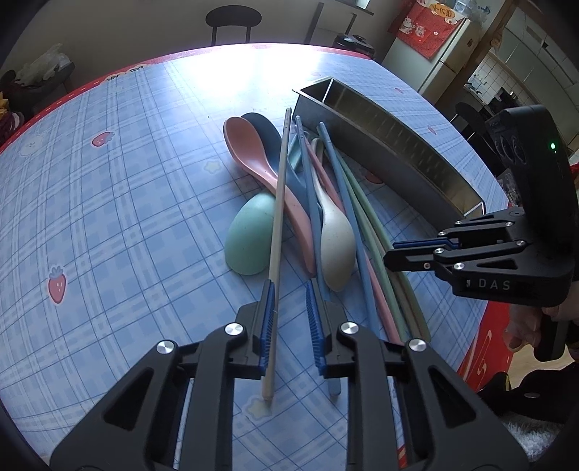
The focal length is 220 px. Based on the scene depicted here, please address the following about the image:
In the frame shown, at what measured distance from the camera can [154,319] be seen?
0.12 metres

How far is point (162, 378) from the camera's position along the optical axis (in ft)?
0.16

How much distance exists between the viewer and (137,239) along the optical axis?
13.5 cm

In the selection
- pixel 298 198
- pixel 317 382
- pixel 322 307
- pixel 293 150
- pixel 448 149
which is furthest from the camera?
pixel 448 149

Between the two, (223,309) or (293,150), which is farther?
(293,150)

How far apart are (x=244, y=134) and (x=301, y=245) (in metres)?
0.11

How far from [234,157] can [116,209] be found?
0.347 ft

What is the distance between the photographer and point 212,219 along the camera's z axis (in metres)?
0.16

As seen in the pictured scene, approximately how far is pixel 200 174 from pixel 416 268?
184mm

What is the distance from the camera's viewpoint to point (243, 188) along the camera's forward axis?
0.18 metres

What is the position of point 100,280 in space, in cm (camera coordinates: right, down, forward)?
(-13.4, 3.3, 11.3)

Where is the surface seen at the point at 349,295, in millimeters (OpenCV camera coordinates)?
(44, 46, 160)

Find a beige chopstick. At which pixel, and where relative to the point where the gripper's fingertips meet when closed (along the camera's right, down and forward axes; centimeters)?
(278,217), offset (-0.8, -4.4, 1.5)

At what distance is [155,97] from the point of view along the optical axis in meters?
0.21

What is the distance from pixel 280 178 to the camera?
157 millimetres

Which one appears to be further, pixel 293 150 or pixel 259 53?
pixel 259 53

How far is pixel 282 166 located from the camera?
16.2 centimetres

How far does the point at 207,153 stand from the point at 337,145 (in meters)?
0.14
